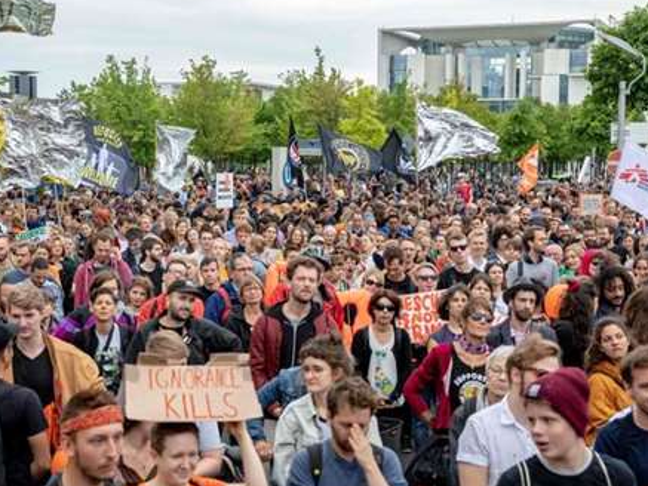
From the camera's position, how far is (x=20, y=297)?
6.89 meters

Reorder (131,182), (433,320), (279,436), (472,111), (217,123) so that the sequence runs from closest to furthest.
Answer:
(279,436), (433,320), (131,182), (217,123), (472,111)

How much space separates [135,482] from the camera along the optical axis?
483 cm

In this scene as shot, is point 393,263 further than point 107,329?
Yes

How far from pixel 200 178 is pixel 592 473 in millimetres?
41807

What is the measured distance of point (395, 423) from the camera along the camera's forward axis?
8.36 meters

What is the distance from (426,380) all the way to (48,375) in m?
2.32

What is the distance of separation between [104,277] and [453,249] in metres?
4.37

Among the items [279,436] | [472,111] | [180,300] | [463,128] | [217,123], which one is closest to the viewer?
[279,436]

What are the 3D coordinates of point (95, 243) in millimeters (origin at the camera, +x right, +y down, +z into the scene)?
(-2224, 7, 11887)

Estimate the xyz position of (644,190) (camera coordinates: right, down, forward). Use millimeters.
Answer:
(4052, -666, 15528)

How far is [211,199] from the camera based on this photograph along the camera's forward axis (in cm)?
3212

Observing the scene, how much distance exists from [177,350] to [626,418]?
238cm

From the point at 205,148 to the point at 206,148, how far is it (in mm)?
78

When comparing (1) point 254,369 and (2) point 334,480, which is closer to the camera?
(2) point 334,480

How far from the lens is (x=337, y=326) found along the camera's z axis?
886 cm

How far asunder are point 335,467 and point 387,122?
65.6m

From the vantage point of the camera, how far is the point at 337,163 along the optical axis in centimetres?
2671

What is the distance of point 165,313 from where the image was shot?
8.37 metres

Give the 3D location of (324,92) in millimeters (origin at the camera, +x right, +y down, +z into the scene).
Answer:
(0, -7055, 57336)

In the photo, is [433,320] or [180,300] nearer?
[180,300]

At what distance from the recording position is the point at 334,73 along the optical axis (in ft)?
190

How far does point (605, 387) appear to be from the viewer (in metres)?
6.13
